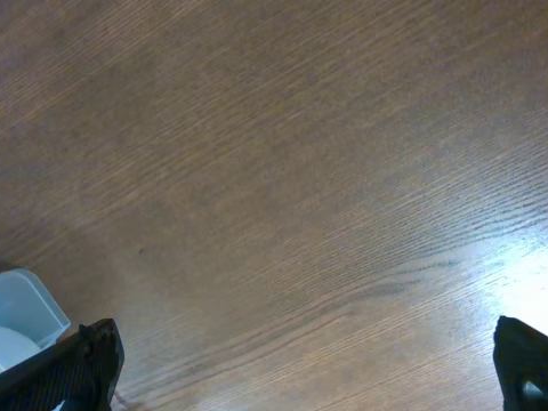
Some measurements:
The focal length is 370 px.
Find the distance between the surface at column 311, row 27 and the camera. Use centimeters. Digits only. 27.1
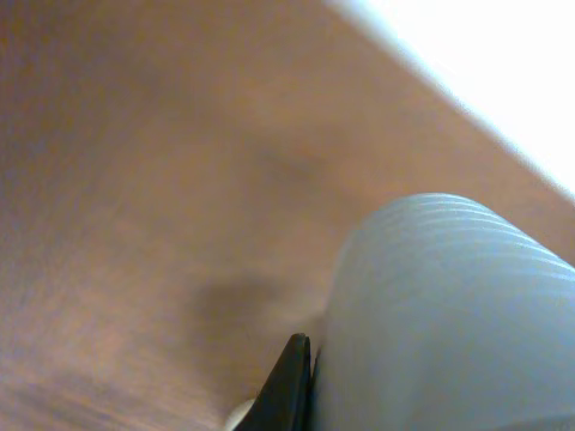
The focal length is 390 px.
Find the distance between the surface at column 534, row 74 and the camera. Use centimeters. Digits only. 30.7
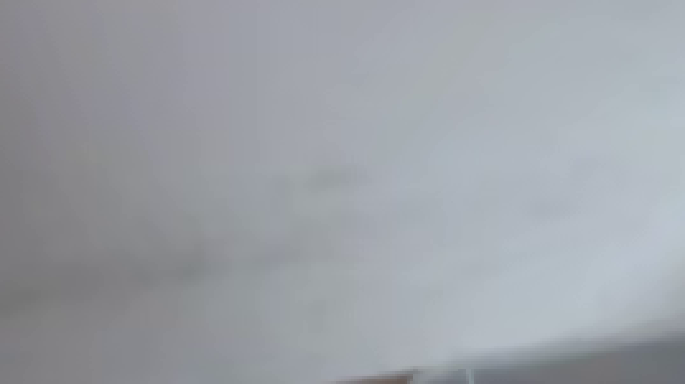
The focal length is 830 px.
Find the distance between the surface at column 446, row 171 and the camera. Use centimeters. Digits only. 59.9
